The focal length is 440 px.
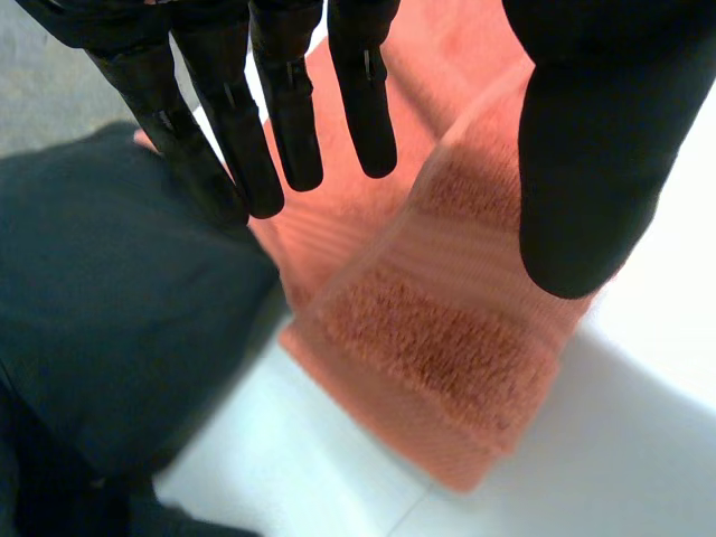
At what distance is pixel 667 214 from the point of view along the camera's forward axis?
16.4 centimetres

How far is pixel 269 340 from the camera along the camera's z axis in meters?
0.230

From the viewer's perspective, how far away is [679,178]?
16.7 cm

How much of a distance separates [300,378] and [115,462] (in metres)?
0.089

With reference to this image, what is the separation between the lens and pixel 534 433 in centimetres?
15.3

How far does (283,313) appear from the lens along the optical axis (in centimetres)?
23.2

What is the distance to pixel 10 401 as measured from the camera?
16.7 centimetres

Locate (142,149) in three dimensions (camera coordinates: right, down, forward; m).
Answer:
(-0.135, -0.077, 0.273)

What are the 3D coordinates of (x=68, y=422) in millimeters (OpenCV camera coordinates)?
(-119, 62, 179)

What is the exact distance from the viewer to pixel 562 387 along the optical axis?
15.5cm

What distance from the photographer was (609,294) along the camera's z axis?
6.37 inches
